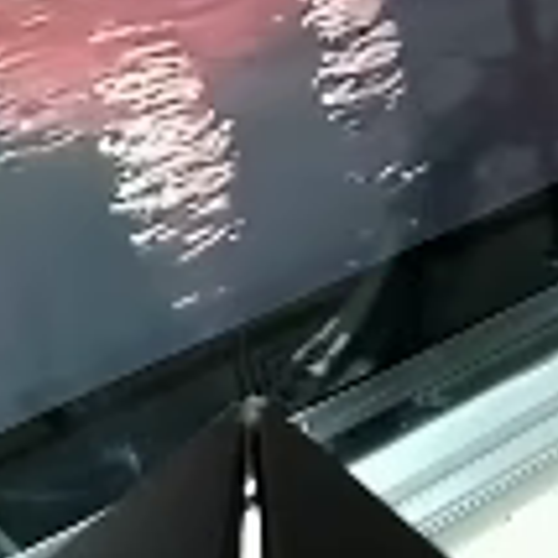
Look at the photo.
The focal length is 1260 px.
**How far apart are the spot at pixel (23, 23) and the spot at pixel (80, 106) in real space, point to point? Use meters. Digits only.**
0.027

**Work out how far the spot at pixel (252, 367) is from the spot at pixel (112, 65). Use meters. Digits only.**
0.103

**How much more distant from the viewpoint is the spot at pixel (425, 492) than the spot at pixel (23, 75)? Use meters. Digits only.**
0.103

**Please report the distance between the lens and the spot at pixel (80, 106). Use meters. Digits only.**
0.339

